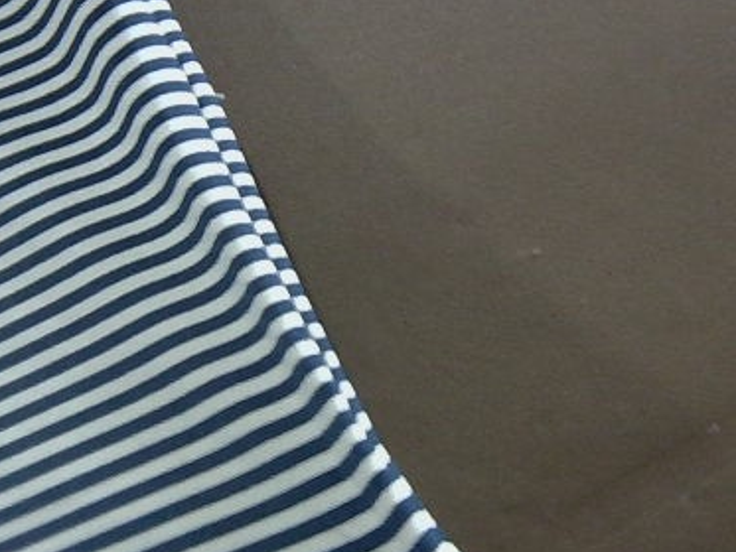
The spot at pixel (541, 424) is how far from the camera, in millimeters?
203
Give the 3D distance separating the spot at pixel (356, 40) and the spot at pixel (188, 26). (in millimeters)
43
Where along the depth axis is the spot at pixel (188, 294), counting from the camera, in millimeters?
178
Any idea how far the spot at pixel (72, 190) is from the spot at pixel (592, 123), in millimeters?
115
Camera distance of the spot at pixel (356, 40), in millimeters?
219
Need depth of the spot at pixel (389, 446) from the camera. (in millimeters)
209
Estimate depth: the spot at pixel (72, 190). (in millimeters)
189
